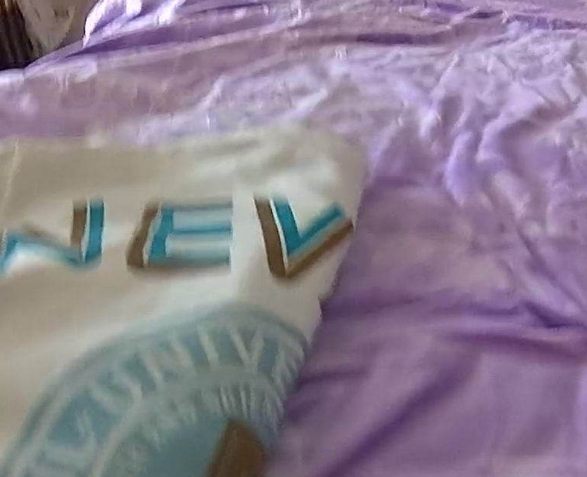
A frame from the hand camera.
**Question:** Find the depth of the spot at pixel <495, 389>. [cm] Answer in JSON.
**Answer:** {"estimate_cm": 23.1}

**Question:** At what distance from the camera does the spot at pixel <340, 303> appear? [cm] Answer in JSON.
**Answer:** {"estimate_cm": 29.3}

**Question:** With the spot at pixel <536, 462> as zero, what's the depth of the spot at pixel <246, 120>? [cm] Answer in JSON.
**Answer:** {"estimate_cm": 29.1}

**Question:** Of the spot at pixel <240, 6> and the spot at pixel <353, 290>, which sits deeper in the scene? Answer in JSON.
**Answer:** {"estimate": "spot at pixel <240, 6>"}

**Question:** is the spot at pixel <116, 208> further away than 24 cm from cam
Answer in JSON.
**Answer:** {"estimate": true}

